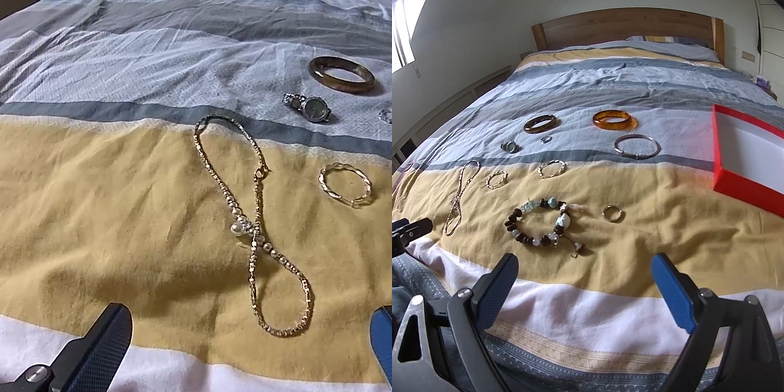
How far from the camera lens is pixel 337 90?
0.29 m

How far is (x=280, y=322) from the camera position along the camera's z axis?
0.15 metres

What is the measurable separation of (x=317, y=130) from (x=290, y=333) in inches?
6.80

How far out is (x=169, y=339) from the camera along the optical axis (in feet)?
0.51

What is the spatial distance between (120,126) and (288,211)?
153mm

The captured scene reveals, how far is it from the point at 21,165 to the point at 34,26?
38.6 cm

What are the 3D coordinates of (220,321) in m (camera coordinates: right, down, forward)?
(0.012, 0.065, 0.160)

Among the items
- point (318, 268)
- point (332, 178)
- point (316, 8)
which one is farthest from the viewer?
point (316, 8)

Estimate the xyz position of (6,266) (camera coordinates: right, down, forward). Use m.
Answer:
(-0.130, 0.043, 0.189)

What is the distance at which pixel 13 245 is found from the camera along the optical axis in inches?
7.78

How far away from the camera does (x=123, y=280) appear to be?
0.17 m

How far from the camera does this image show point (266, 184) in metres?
0.21

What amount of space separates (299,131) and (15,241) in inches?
9.13

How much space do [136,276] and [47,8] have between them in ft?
2.16

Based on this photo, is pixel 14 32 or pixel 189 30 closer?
pixel 189 30

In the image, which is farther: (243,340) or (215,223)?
(215,223)

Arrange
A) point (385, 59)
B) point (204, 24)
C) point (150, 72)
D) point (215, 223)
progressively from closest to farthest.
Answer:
point (215, 223) → point (150, 72) → point (385, 59) → point (204, 24)

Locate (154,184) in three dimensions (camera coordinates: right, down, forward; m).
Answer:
(-0.028, -0.008, 0.216)

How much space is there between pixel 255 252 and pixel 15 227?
0.17 m

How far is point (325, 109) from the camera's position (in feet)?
0.88

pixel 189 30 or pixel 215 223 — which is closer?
pixel 215 223

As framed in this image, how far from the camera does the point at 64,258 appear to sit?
0.19 meters

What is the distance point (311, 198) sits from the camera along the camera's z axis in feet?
0.65
